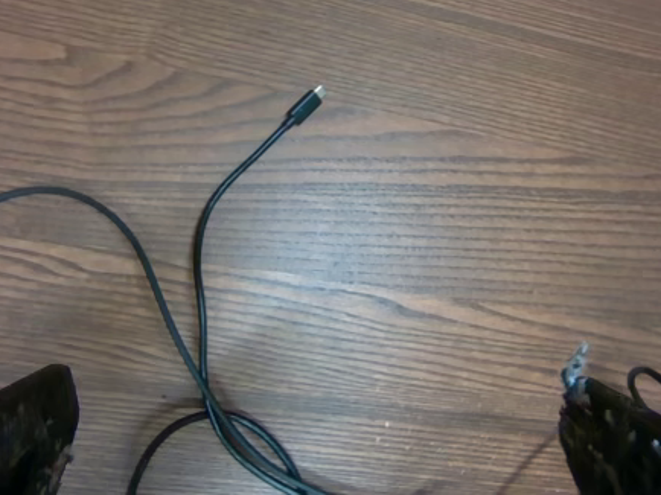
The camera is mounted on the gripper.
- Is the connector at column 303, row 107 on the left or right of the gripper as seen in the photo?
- left
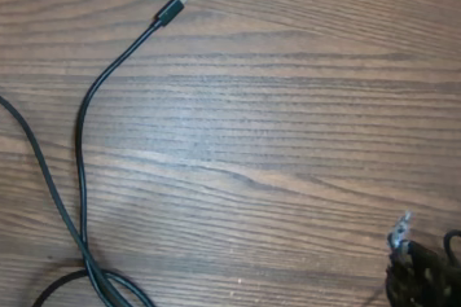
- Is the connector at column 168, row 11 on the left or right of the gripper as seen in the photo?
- left
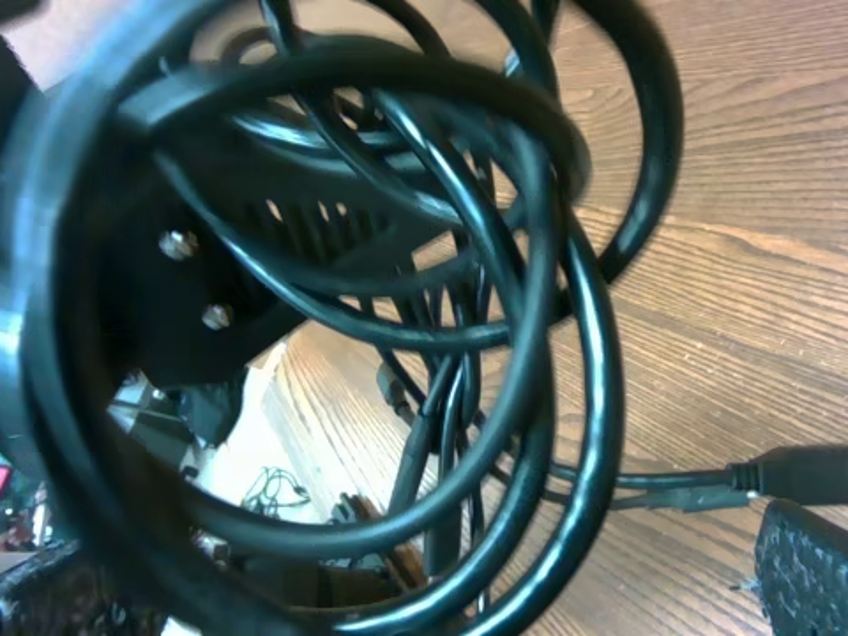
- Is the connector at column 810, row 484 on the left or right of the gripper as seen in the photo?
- right
